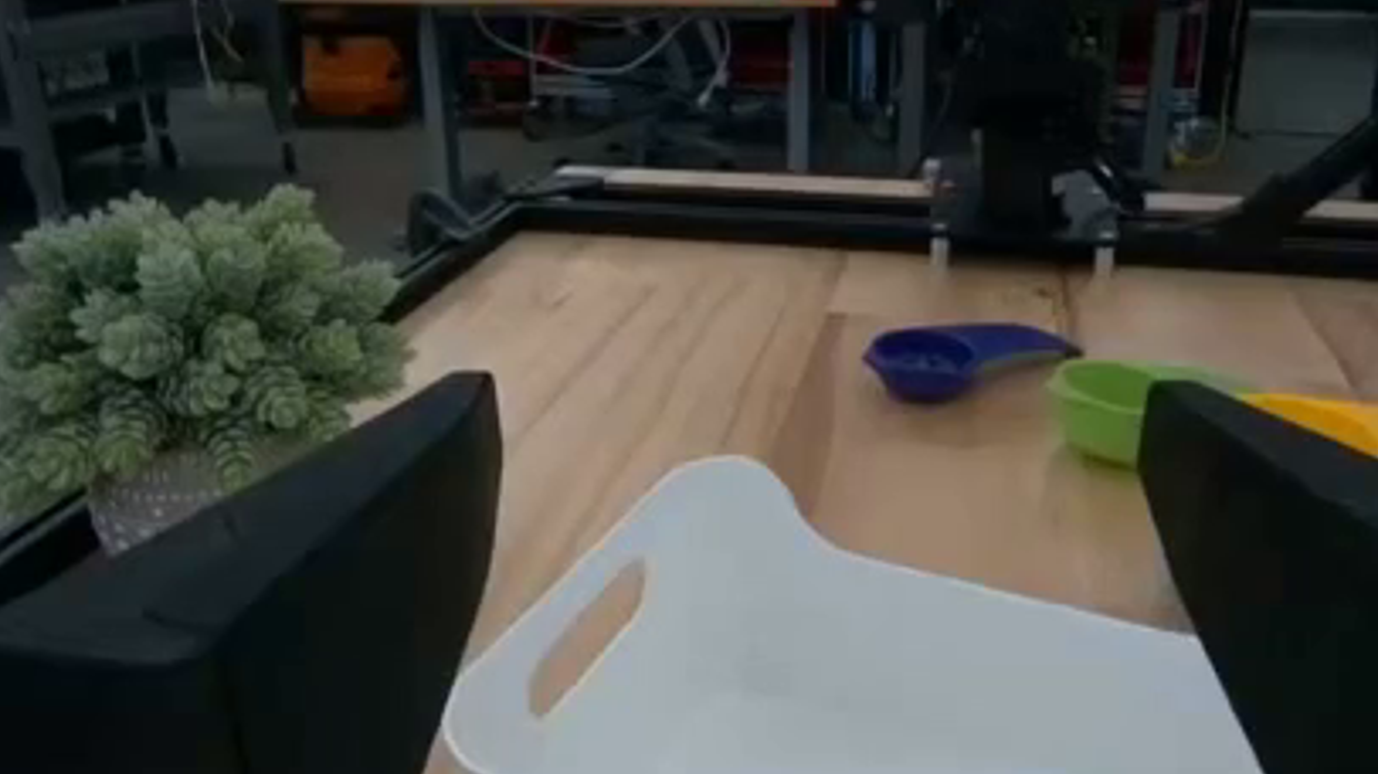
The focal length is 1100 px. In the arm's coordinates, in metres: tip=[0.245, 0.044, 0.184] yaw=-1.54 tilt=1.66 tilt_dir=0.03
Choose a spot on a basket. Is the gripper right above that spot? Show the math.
Basket: at (809, 697)
Spot straight below the gripper: below the picture
Gap right in the picture ≈ 0.010 m
Gap up in the picture ≈ 0.191 m
Picture right, in the arm's axes = (cos(yaw), sin(yaw)) = (cos(-1.54), sin(-1.54)) = (0.031, -1.000)
Picture up, in the arm's axes = (-sin(yaw), cos(yaw)) = (1.000, 0.031)
Move = gap right × picture right + gap up × picture up = 0.010 × (0.031, -1.000) + 0.191 × (1.000, 0.031) = (0.191, -0.004) m
Goal = tip + move = (0.245, 0.044) + (0.191, -0.004) = (0.436, 0.040) m
Length of the move = √(0.191² + (-0.004)²) = 0.191 m
Lined up (within 0.02 m)? 0.191 ≥ 0.02, so no
